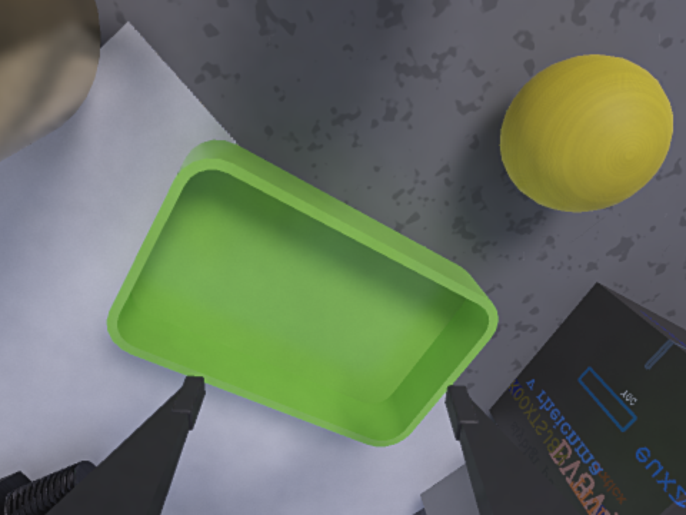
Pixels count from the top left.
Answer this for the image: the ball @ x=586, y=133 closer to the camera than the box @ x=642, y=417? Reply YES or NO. YES
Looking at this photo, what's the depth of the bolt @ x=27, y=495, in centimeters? 22
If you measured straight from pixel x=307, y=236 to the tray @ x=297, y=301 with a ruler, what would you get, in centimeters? 3
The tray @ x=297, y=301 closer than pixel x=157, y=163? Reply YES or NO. NO
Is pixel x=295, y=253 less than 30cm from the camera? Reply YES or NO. YES
